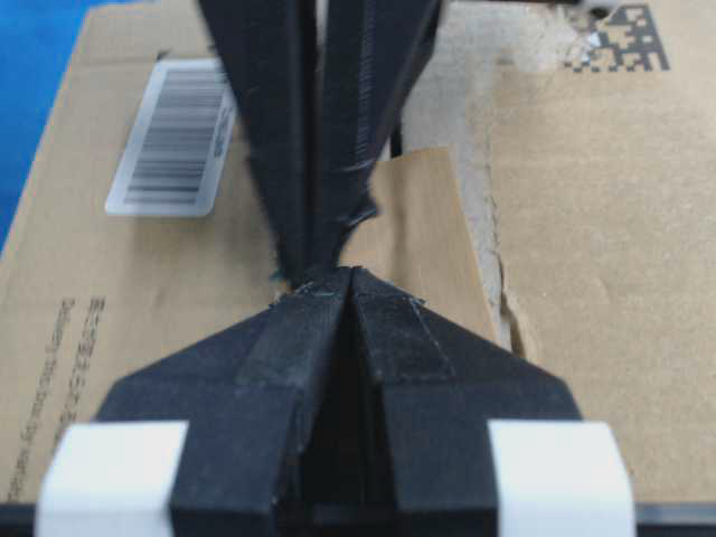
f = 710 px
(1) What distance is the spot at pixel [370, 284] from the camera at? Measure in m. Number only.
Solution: 0.138
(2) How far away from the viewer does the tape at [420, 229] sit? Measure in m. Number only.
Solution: 0.161
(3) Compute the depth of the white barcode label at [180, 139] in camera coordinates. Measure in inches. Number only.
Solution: 7.2
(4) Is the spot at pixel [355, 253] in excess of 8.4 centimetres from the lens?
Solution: yes
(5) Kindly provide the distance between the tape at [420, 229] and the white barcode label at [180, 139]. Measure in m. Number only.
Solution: 0.068
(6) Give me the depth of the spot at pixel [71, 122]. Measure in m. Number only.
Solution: 0.191
